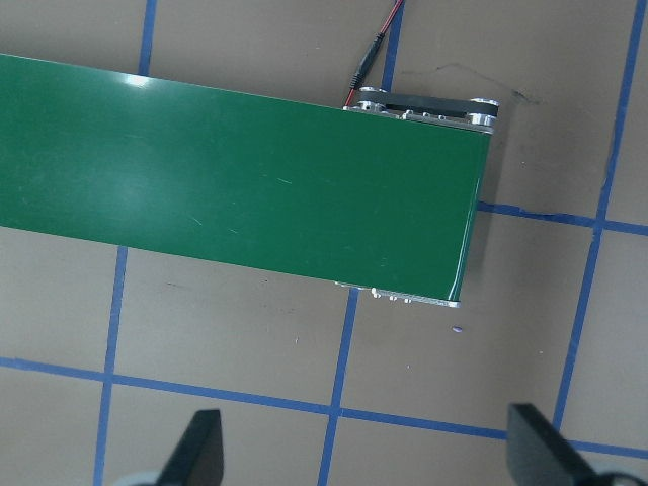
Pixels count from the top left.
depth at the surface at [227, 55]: 18.3 inches
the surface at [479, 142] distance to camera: 15.8 inches
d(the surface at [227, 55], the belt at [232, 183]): 5.9 inches
